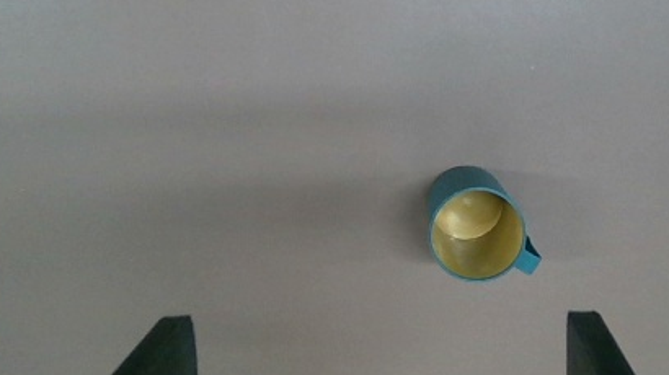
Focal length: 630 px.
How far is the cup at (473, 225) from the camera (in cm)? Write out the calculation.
Real size ≈ 10.7 cm
Endpoints: (450, 170), (495, 275)
Apparent size = √((495 − 450)² + (275 − 170)²) = 114 px
Distance = focal length × real size ÷ apparent size = 630 × 10.7 ÷ 114 = 59.1 cm
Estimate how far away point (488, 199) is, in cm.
61.1
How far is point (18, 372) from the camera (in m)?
0.631
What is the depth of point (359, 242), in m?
0.624
